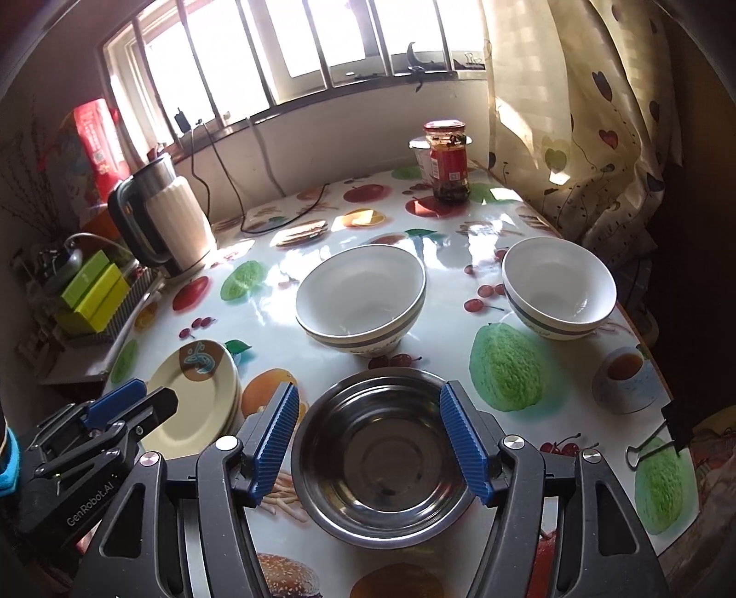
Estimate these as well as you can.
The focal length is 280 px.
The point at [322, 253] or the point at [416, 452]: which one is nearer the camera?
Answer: point at [416, 452]
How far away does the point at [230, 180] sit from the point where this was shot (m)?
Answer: 0.61
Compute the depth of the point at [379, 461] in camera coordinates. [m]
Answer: 0.19
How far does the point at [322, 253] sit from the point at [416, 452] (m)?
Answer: 0.30
